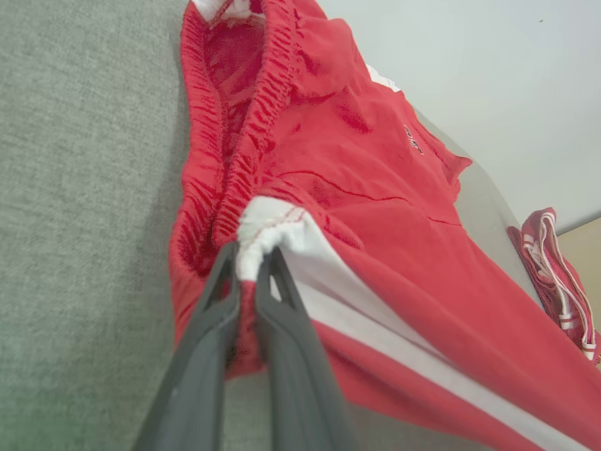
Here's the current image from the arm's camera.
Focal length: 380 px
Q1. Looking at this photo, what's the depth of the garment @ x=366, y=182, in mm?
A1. 200 millimetres

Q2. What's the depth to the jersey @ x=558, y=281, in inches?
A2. 17.9 inches

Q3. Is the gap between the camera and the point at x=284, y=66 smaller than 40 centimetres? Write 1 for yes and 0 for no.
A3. 1

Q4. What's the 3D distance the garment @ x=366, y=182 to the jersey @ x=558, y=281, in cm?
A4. 36.9 centimetres

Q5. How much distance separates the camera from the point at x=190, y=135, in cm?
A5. 15.5 centimetres

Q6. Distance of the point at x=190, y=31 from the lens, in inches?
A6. 7.2 inches

